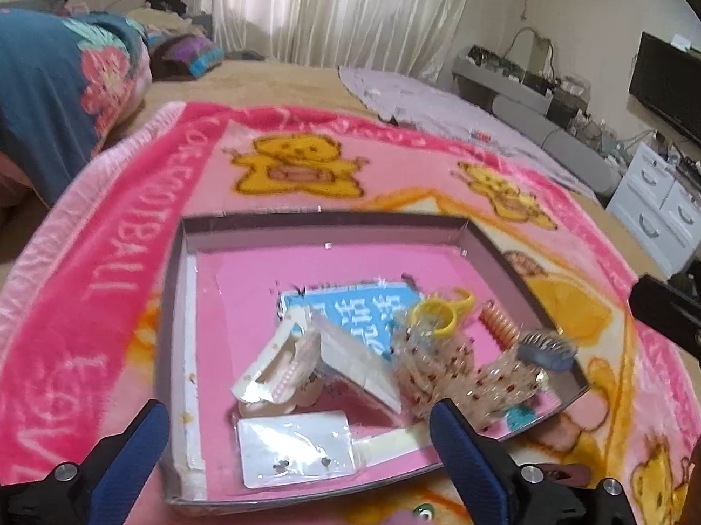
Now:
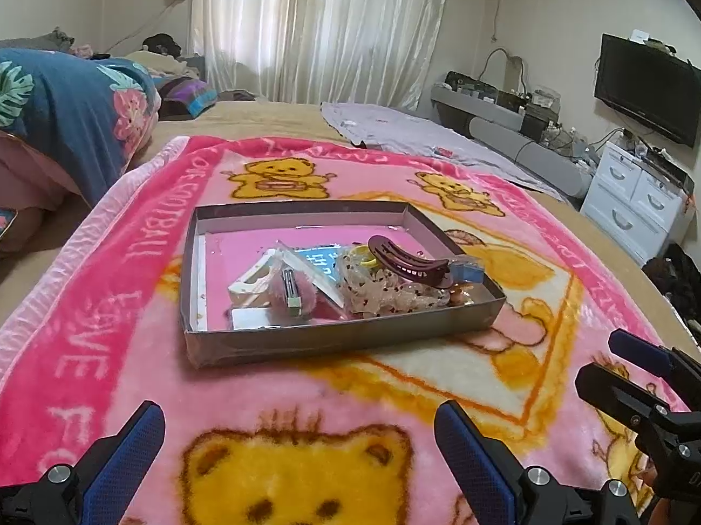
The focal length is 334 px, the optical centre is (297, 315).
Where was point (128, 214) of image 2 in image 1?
[97, 215]
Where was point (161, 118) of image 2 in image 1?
[156, 80]
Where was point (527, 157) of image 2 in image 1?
[554, 145]
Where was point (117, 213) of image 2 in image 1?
[83, 215]
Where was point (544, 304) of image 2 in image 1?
[607, 365]
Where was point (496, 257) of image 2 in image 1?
[559, 295]
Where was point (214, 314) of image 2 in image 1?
[210, 416]
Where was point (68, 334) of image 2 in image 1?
[17, 427]
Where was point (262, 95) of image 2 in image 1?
[273, 56]
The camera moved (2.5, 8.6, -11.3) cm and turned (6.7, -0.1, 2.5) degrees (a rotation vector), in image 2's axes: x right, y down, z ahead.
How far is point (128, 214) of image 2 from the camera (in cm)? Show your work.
Match in image 1: (97, 215)
Lens distortion: too large to triangulate
Depth ≈ 43.5 cm
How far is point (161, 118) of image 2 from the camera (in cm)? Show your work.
Match in image 1: (156, 80)
Lens distortion: too large to triangulate
Depth ≈ 104.6 cm
